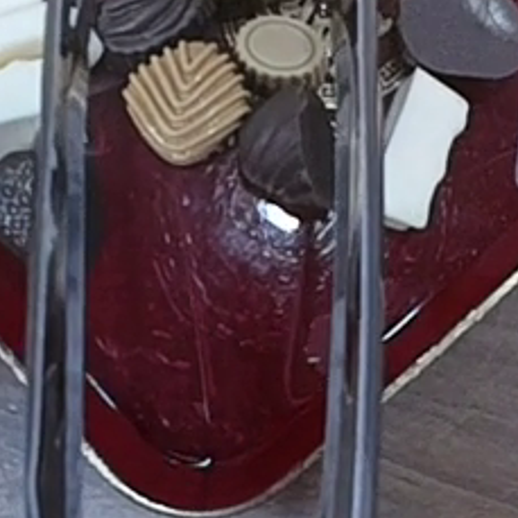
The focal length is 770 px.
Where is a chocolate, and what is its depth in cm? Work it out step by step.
Pixel: (191, 100)
Edge pixels: (140, 136), (236, 64)
Size in pixels = sqrt((236 - 140)^2 + (136 - 64)^2) = 120 px
True size ≈ 2.9 cm
Depth = focal length * true size / size in pixels = 770 * 2.9 / 120 = 18.6 cm
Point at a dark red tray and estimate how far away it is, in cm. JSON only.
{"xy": [213, 383], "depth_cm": 19.5}
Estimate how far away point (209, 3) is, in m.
0.18
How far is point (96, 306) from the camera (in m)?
0.20
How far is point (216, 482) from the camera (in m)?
0.19
